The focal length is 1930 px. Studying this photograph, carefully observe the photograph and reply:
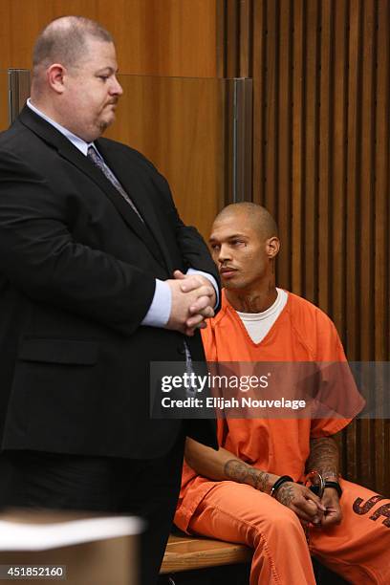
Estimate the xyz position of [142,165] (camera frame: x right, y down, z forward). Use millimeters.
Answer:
(-117, -285, 4340)

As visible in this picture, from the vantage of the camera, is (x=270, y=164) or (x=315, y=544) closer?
(x=315, y=544)

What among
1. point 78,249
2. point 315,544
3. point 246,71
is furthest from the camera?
point 246,71

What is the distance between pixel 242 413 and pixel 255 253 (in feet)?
2.04

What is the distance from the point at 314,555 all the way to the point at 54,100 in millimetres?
2349

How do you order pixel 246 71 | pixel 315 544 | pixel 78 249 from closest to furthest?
pixel 78 249, pixel 315 544, pixel 246 71

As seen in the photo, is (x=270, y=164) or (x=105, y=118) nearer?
(x=105, y=118)

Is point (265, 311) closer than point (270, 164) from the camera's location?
Yes

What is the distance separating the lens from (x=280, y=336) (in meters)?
6.11

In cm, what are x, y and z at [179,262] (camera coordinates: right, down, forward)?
(-3, -7, 421)

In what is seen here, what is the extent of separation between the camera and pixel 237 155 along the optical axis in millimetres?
6809

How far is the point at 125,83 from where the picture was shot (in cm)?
646

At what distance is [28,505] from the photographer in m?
3.72

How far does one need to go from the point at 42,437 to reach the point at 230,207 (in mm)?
2768

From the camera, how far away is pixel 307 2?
295 inches

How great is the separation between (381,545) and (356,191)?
90.2 inches

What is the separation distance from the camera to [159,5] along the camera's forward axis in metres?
7.47

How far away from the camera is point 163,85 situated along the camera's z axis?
656cm

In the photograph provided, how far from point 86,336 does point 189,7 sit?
3.94 meters

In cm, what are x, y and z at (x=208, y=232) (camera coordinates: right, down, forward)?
(5, -21, 674)

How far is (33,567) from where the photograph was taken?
1.98 m

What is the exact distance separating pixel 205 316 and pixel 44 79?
0.58 meters

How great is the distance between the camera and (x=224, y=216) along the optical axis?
6.29 metres
